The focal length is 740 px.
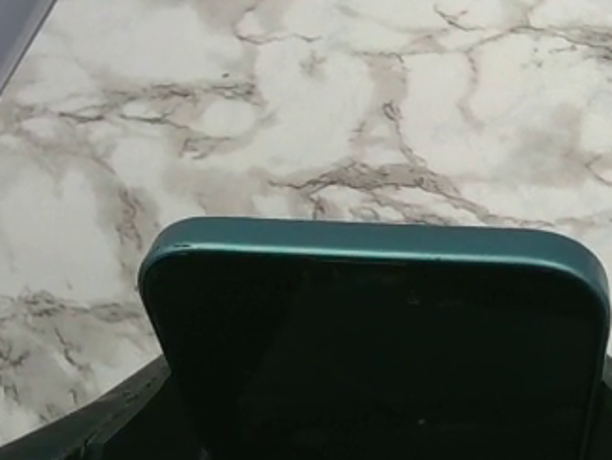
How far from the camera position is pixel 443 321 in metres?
0.104

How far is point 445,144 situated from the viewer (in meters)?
0.413

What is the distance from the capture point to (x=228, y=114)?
0.459m

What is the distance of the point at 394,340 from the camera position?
0.354ft

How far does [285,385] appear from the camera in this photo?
0.121 m

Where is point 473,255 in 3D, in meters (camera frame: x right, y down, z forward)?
(0.022, 0.003, 0.097)

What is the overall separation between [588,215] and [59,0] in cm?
37.8

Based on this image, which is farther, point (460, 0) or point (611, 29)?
point (460, 0)

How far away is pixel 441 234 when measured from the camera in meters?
0.102

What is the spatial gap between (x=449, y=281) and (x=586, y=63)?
0.356 metres

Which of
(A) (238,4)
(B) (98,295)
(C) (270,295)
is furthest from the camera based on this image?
(A) (238,4)

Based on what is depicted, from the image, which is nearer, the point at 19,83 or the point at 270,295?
the point at 270,295

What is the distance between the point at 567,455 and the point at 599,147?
305 mm

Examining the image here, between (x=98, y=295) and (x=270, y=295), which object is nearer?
(x=270, y=295)

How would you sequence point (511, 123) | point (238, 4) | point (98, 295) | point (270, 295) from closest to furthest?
point (270, 295) < point (511, 123) < point (98, 295) < point (238, 4)

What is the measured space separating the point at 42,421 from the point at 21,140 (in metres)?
0.179

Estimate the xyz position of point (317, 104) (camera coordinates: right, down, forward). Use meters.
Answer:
(0.008, -0.074, 0.445)

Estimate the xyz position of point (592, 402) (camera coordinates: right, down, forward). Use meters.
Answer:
(0.045, 0.027, 0.110)

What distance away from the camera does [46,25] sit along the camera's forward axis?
0.526 m

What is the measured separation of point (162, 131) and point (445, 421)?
376 millimetres

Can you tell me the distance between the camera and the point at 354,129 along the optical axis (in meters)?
0.432

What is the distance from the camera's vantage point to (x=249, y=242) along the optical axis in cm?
10.5

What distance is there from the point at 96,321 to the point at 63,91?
0.160 metres
